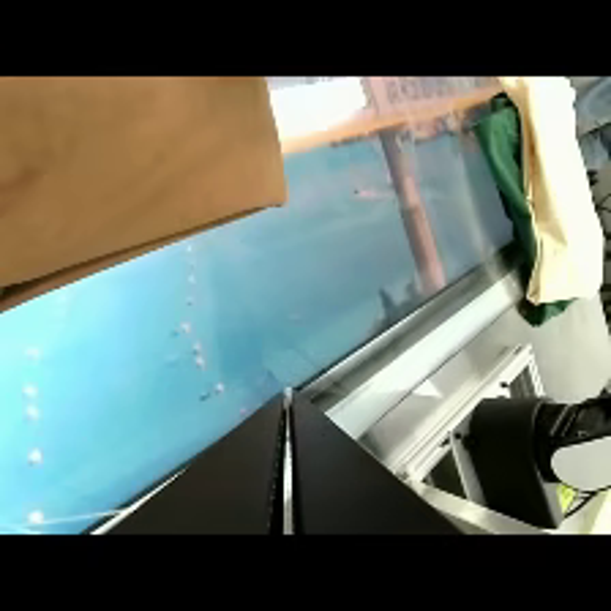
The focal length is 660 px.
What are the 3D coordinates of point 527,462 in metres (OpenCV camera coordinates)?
(0.248, 0.149, 0.668)

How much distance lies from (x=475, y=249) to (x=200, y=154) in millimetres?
451

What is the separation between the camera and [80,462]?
0.43 m

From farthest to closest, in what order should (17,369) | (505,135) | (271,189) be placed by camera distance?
(505,135), (271,189), (17,369)

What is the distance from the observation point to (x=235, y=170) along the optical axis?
0.53 m

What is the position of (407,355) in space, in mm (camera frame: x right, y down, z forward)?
(129, 42, 690)

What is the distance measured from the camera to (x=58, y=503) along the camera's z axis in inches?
16.33

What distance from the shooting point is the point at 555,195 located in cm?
88.2

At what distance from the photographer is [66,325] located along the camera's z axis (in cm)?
43.0

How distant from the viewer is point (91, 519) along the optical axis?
0.43m

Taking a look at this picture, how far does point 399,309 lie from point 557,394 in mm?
398

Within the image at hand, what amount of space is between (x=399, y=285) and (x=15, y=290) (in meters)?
0.41

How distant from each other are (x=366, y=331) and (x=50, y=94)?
1.202ft

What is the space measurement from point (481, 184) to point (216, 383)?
1.674 feet

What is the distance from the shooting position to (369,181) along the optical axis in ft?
2.22

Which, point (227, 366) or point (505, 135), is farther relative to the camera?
point (505, 135)

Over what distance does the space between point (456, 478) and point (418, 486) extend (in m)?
0.11

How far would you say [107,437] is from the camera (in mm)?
443

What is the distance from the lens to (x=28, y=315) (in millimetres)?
413

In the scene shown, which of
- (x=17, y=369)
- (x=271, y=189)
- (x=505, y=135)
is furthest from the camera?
(x=505, y=135)

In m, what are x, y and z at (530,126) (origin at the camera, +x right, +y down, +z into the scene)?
(0.328, -0.253, 0.875)

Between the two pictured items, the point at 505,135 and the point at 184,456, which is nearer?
the point at 184,456
